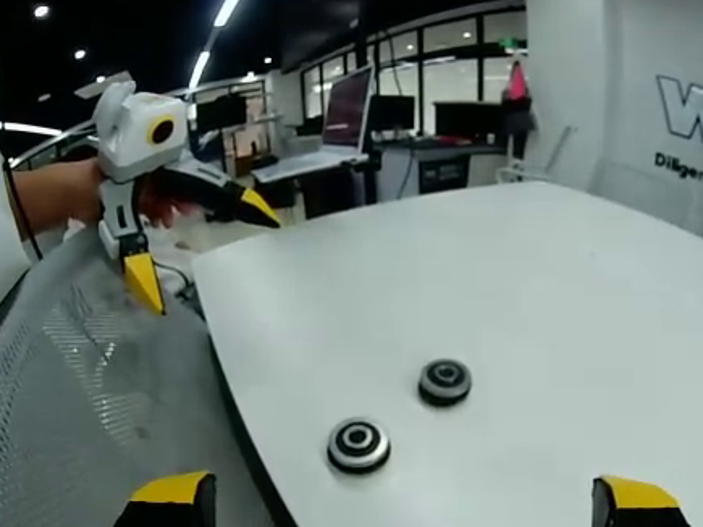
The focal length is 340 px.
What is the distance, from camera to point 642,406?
0.664ft

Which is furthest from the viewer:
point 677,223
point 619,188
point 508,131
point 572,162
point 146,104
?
point 508,131

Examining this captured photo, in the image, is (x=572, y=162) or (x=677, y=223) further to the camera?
(x=572, y=162)

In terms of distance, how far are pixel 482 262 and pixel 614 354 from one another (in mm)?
244

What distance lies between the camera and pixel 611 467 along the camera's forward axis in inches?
6.34

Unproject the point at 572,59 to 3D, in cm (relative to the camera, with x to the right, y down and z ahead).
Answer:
(137.0, -144.8, 162.7)

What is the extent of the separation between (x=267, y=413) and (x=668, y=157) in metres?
2.565

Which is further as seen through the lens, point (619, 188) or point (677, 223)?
point (619, 188)

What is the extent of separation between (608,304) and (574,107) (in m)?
2.079

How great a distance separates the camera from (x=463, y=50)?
3.032 metres

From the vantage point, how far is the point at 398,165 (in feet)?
6.863

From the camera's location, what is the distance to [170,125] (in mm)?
237

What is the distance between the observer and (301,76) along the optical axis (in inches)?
181.47

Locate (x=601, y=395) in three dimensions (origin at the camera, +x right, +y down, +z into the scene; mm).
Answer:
(221, 113, 227)

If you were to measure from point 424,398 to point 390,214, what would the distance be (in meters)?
0.514

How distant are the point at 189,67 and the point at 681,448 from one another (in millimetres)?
5281

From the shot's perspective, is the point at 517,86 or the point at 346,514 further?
the point at 517,86

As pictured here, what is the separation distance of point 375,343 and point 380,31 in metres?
4.506

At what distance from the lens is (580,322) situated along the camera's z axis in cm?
32.8

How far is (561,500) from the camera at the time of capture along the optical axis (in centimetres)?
15.2

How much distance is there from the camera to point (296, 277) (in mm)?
479

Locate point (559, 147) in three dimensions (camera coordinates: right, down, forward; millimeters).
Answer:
(1338, -826, 1881)

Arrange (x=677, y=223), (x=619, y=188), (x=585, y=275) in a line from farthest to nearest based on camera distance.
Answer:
(x=619, y=188), (x=677, y=223), (x=585, y=275)
